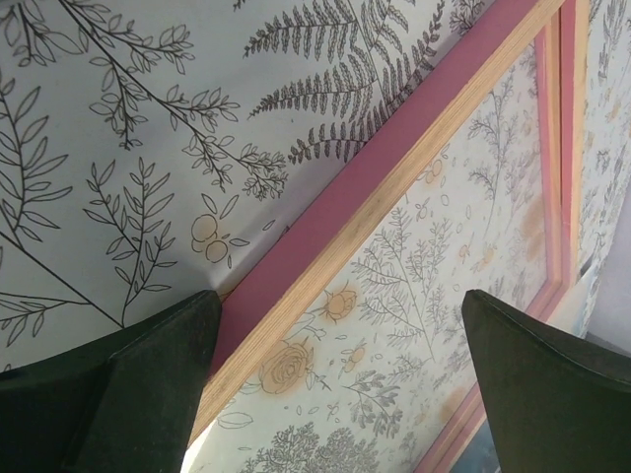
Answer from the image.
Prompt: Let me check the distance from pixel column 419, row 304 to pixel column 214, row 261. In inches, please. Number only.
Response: 5.9

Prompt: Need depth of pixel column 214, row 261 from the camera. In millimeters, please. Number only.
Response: 149

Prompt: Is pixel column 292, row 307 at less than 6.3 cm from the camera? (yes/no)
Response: No.

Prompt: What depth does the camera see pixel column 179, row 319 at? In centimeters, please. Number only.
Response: 11.6

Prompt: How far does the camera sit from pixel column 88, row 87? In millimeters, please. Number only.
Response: 106

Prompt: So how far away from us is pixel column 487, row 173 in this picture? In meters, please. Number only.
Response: 0.249

